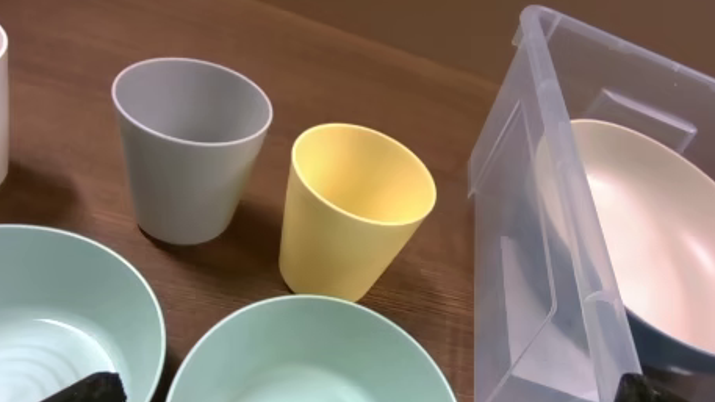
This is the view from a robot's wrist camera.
farther of the spot at pixel <681, 111> and the spot at pixel <376, 33> = The spot at pixel <376, 33>.
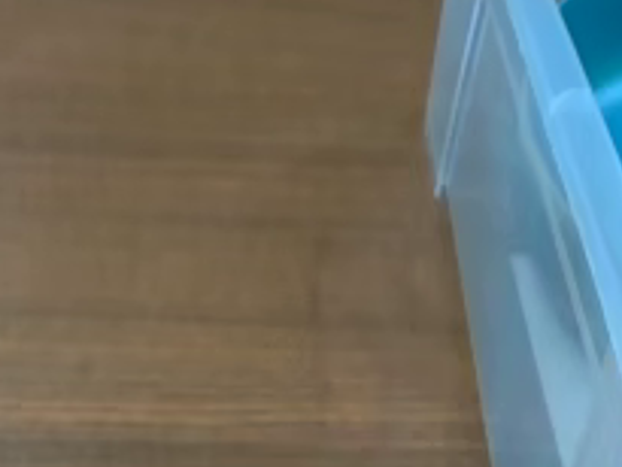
farther of the spot at pixel <210, 371> and the spot at pixel <417, 56> = The spot at pixel <417, 56>.
